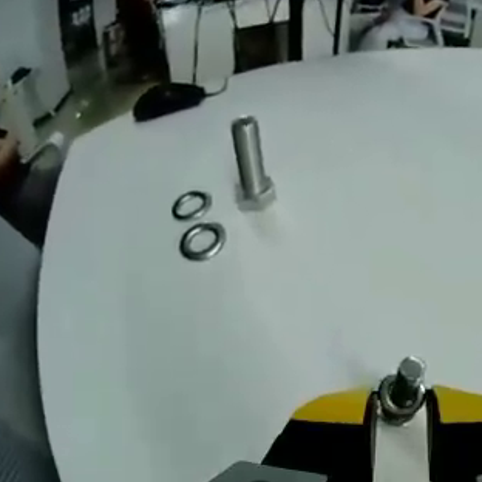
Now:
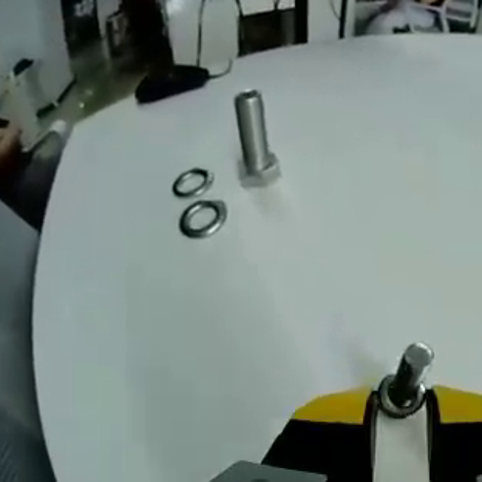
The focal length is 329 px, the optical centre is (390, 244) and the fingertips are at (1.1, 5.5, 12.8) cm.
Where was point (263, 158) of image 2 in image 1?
[259, 182]
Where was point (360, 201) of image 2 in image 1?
[354, 223]
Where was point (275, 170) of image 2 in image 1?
[271, 194]
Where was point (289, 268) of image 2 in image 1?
[287, 289]
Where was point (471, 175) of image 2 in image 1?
[465, 195]
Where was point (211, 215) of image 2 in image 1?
[211, 238]
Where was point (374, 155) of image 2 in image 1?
[368, 177]
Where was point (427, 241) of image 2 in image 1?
[420, 259]
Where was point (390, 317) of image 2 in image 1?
[385, 331]
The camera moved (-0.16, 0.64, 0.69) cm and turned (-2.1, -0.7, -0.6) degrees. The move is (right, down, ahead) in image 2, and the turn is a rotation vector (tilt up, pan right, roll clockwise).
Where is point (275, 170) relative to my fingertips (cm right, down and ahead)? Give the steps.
In image 1: (271, 194)
Lens distortion: too large to triangulate
Depth ≈ 22.7 cm
Right of the camera ≈ -8.4 cm
Down from the camera ≈ -5.4 cm
From the fingertips = (right, down, depth) - fingertips = (-8.4, -5.4, 22.7) - (1.1, 5.5, 12.8) = (-9.5, -10.9, 9.9) cm
Is that point where the fingertips would close? no
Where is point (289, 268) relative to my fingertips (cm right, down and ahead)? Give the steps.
In image 1: (287, 289)
Lens distortion: small
Corrected for the turn = (287, 289) rotated by (2.1, 0.7, 0.6) degrees = (291, 276)
Shift in y = 276 - 268 = 8 px, too small to triangulate
Depth ≈ 18.0 cm
Right of the camera ≈ -5.7 cm
Down from the camera ≈ 1.3 cm
From the fingertips = (right, down, depth) - fingertips = (-5.7, 1.3, 18.0) - (1.1, 5.5, 12.8) = (-6.8, -4.2, 5.2) cm
Is that point where the fingertips would close? no
